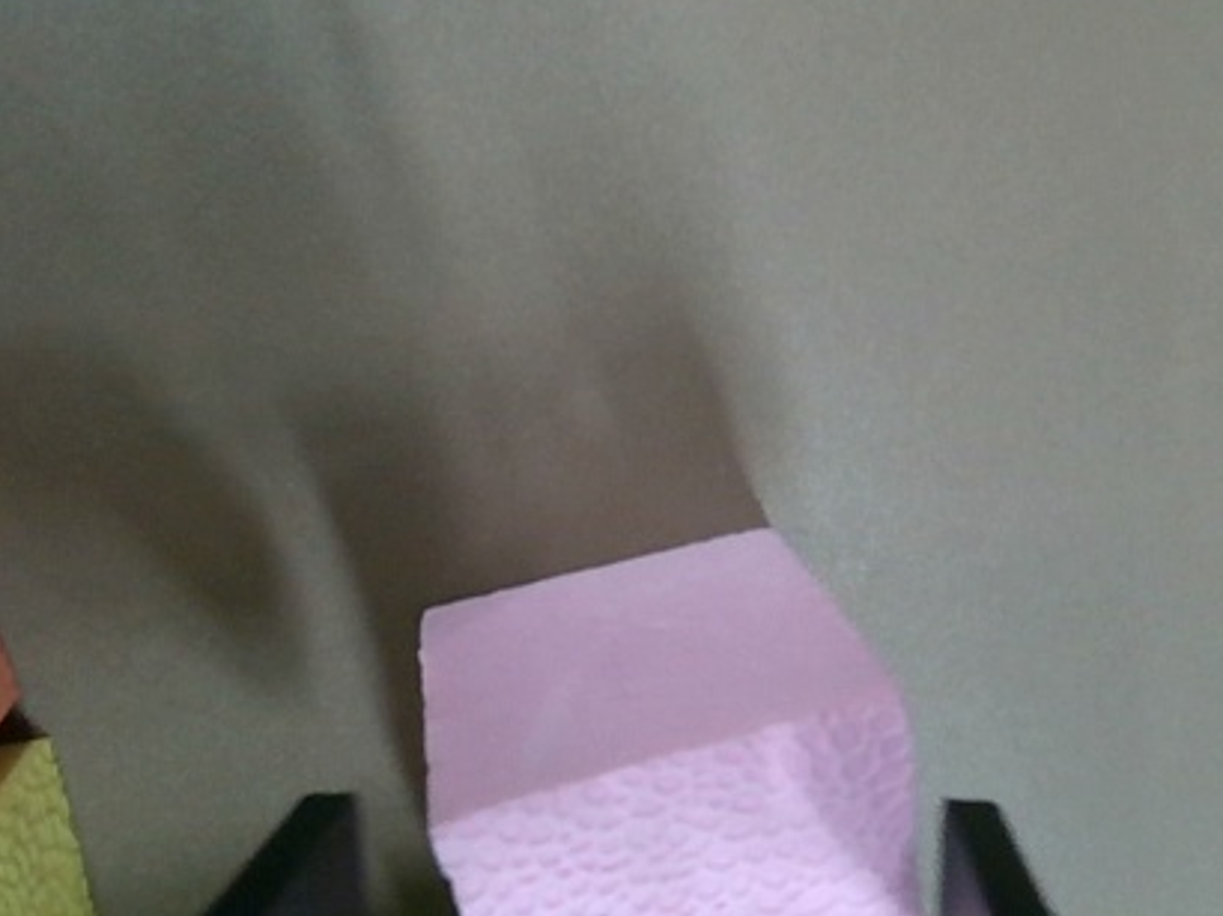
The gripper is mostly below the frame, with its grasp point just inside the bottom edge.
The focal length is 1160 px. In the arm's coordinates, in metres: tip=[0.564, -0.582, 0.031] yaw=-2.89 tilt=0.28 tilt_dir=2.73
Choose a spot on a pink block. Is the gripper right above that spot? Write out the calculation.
Pink block: at (669, 744)
Where the gripper would land: (649, 888)
Offset right in the picture ≈ 0.000 m
Offset up in the picture ≈ 0.036 m
Picture right, in the arm's axes = (cos(yaw), sin(yaw)) = (cos(-2.89), sin(-2.89)) = (-0.969, -0.249)
Picture up, in the arm's axes = (-sin(yaw), cos(yaw)) = (0.249, -0.969)
Move = offset right × picture right + offset up × picture up = 0.000 × (-0.969, -0.249) + 0.036 × (0.249, -0.969) = (0.009, -0.035) m
New position = tip + move = (0.564, -0.582) + (0.009, -0.035) = (0.573, -0.617) m
Length of the move = √(0.009² + (-0.035)²) = 0.036 m
Lined up (within 0.02 m)? 0.036 ≥ 0.02, so no
